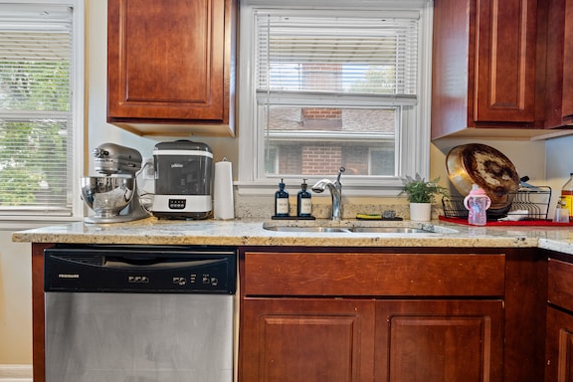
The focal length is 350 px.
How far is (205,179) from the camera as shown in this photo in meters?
1.76

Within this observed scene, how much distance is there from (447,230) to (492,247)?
0.32 metres

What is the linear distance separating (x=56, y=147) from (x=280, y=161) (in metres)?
1.29

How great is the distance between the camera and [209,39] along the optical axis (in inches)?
62.6

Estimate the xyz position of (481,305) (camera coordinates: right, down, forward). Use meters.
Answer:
(0.69, 0.41, 1.27)

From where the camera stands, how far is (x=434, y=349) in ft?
4.11

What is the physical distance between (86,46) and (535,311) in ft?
8.02

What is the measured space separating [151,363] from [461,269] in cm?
114

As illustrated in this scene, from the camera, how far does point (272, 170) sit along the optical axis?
2019 mm

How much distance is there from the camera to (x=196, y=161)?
1734 mm

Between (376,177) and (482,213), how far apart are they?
1.86 ft

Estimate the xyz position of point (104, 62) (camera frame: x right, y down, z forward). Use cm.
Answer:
(-102, -72, 196)

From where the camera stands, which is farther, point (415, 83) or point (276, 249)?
point (415, 83)

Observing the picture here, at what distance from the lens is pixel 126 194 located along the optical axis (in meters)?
1.62

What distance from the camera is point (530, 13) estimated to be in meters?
1.64

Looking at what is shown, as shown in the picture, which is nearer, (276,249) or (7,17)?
(276,249)

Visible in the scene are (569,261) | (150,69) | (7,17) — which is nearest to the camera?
(569,261)

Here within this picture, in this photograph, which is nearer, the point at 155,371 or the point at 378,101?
the point at 155,371

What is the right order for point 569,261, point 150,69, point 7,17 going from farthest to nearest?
point 7,17 → point 150,69 → point 569,261

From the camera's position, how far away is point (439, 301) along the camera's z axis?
1.26 m

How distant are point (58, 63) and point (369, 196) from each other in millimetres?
1924

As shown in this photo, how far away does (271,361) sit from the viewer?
1.24 m

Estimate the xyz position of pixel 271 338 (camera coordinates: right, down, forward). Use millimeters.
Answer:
(-55, 524, 1239)
